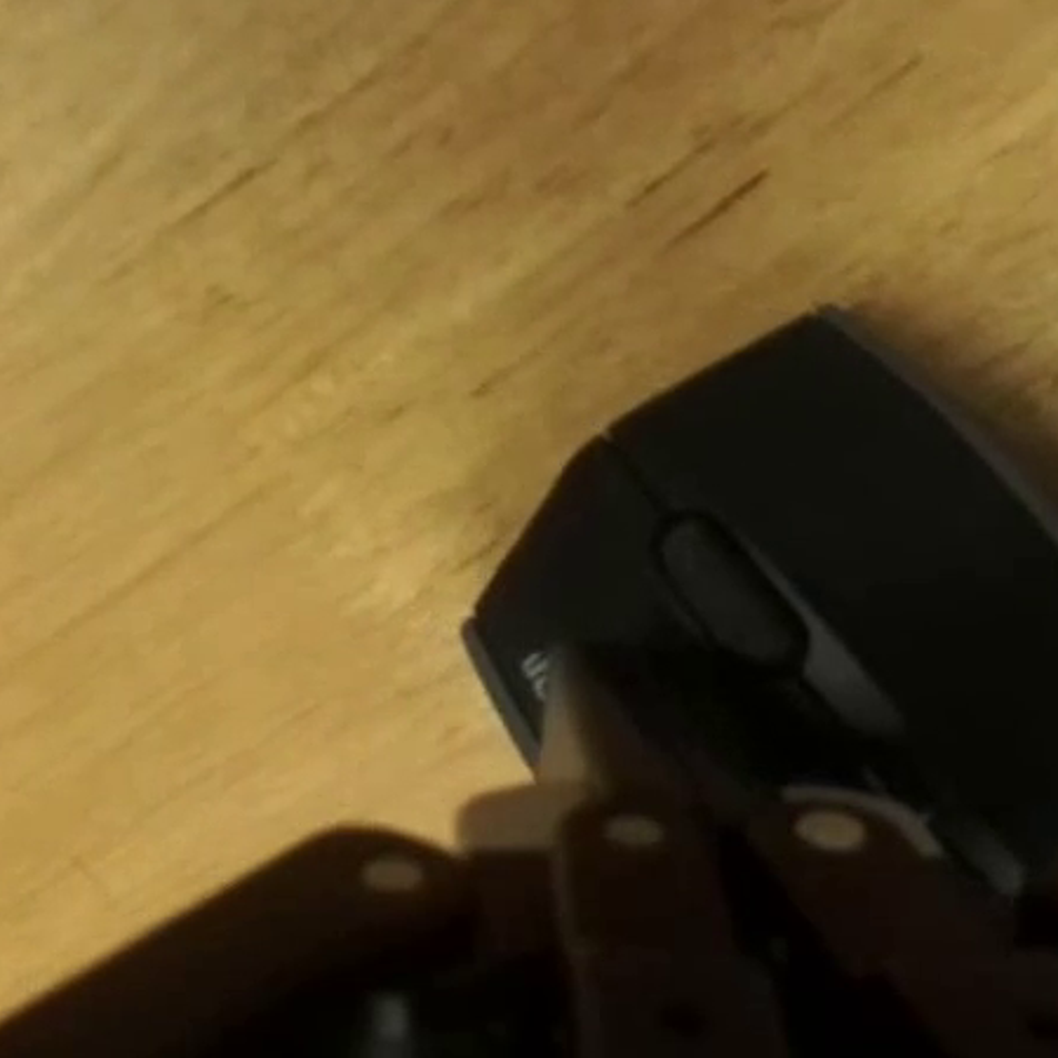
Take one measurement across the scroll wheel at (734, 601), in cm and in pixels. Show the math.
Actual span ≈ 1.9 cm
Opposite edges: (668, 529), (798, 671)
Apparent span = sqrt((798 - 668)^2 + (671 - 529)^2) = 193 px
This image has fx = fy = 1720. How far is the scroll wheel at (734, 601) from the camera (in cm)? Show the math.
Distance from the camera = focal length * actual span / apparent span = 1720 * 1.9 / 193 = 16.9 cm
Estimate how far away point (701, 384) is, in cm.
17.7
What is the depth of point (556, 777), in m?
0.150
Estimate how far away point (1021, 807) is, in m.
0.160
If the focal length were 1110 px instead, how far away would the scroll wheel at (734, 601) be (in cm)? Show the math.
Distance from the camera = focal length * actual span / apparent span = 1110 * 1.9 / 193 = 10.9 cm
